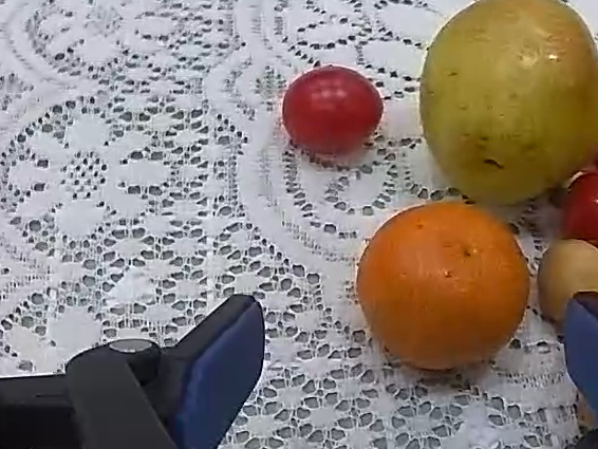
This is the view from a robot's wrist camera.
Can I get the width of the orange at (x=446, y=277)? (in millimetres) 46 mm.
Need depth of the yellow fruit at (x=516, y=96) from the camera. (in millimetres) 226 mm.
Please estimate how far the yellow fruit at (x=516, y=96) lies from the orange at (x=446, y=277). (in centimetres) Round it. 6 cm.
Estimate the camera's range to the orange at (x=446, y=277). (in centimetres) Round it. 20 cm.
